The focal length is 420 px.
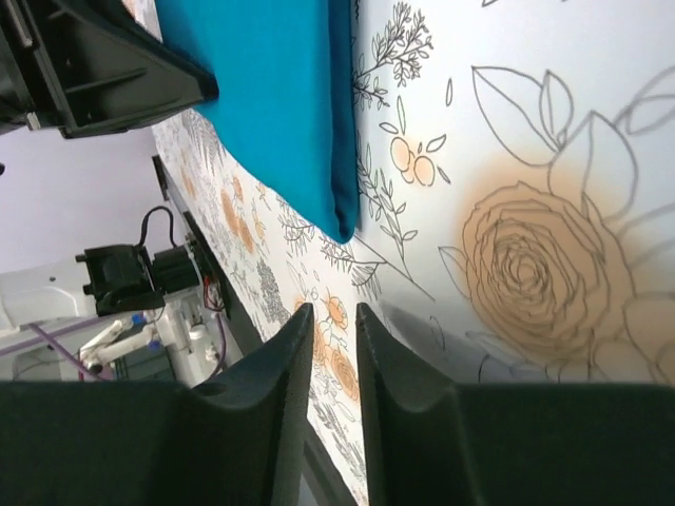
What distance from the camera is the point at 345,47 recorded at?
11.7 centimetres

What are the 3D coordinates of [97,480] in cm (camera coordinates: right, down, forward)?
(-1.7, 1.6, 3.0)

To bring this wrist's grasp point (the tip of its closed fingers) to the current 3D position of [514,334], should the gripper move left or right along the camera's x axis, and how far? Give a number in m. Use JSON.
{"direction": "right", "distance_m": 0.043}

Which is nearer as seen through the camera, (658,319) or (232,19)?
(658,319)

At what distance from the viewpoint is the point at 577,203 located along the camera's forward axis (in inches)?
2.91

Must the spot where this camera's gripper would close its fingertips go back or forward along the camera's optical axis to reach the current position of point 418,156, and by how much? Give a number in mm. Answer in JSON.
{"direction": "back", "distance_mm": 40}

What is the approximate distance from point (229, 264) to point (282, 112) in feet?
0.948

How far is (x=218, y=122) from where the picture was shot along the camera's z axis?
23.5 centimetres

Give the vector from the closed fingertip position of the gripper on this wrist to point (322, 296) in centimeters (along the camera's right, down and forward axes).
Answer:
(-0.6, 0.0, 5.7)

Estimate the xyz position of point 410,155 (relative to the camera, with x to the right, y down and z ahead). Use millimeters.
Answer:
(20, -28, 112)

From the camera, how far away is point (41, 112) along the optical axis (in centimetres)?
23.4

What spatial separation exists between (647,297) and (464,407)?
55mm

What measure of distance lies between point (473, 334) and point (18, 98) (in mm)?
273

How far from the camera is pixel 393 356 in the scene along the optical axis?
9.5 centimetres

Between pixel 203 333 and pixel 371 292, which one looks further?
pixel 203 333

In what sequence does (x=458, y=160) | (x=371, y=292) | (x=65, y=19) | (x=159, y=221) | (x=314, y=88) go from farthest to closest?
(x=159, y=221)
(x=65, y=19)
(x=371, y=292)
(x=314, y=88)
(x=458, y=160)

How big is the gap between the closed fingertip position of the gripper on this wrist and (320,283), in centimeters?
5.5

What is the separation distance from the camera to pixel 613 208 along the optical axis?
0.069 metres

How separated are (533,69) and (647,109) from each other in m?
0.021

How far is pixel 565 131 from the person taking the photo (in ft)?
0.236

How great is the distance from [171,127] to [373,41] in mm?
446

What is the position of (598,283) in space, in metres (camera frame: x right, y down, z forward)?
(0.048, 0.005, 0.075)

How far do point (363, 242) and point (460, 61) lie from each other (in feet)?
0.248

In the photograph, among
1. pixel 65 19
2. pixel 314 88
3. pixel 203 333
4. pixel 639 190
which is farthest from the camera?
pixel 203 333

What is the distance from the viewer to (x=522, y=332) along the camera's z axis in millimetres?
95

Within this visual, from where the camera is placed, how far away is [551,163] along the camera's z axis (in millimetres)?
76

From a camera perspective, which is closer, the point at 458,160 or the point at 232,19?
the point at 458,160
